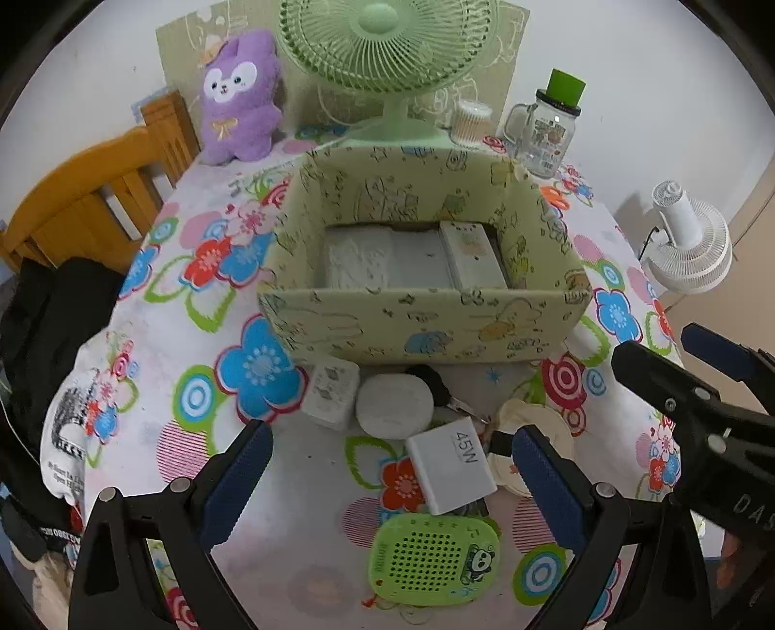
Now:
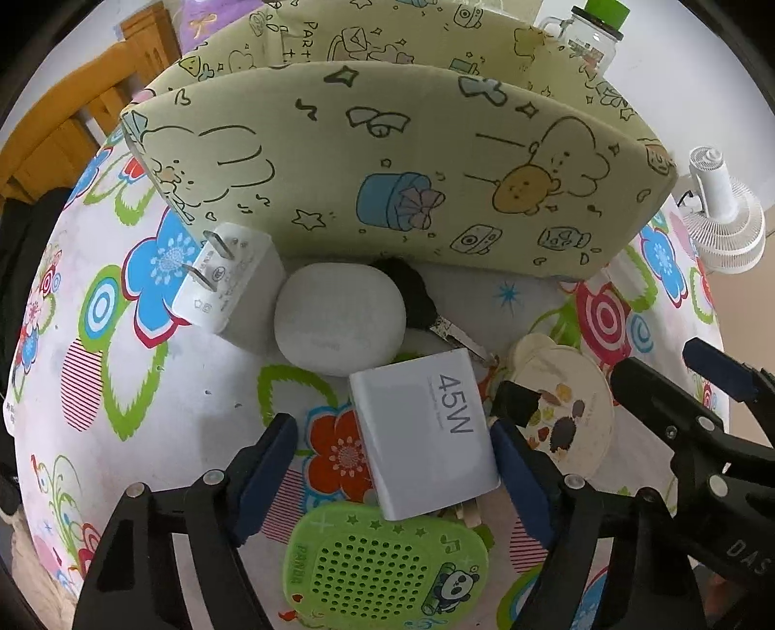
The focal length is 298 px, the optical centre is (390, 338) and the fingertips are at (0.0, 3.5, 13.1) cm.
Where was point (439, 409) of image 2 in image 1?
[458, 451]
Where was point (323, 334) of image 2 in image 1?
[390, 417]
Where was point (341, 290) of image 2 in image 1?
[396, 390]
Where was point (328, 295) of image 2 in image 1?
[390, 394]
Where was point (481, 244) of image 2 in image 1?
[474, 354]
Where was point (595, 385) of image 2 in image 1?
[556, 427]
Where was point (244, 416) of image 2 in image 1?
[337, 469]
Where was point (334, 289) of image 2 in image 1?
[392, 390]
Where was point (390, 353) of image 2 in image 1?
[427, 422]
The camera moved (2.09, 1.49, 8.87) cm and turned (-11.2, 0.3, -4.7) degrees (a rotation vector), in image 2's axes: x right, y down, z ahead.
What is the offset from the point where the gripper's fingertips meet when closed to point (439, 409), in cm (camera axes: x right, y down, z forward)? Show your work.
Match in image 1: (458, 451)
Lens distortion: too large to triangulate
Depth ≈ 10.1 cm
Right of the camera = (x − centre x) × depth / focal length = (439 − 390) × 10.1 / 298 = 1.7 cm
Down from the camera = (y − centre y) × depth / focal length = (409 − 338) × 10.1 / 298 = 2.4 cm
From the fingertips = (right, down, depth) − fingertips = (1.7, 2.4, 10.1) − (0.0, 3.5, 13.1) = (1.7, -1.1, -3.0) cm
If I closed now, would that point be between the fingertips? maybe
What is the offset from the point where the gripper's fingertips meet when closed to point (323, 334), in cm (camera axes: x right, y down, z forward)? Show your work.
Match in image 1: (390, 417)
Lens distortion: small
Without the rotation = (390, 417) rotated by (11.2, -0.3, 4.7) degrees = (385, 357)
Parallax in x = 385 − 323 = 62 px
Pixels from centre = 385 − 390 = -5 px
Depth = (focal length × move right − pixels from centre × move ahead) / parallax = (298 × 2.09 − (-5) × 8.87) / 62 = (622.82 − (-44.35)) / 62 = 667.17 / 62 = 10.8 cm
Right of the camera = (x − centre x) × depth / focal length = (323 − 390) × 10.8 / 298 = -2.4 cm
Down from the camera = (y − centre y) × depth / focal length = (334 − 338) × 10.8 / 298 = -0.1 cm
From the fingertips = (right, down, depth) − fingertips = (-2.4, -0.1, 10.8) − (0.0, 3.5, 13.1) = (-2.4, -3.6, -2.3) cm
If I closed now, would that point be between the fingertips? no
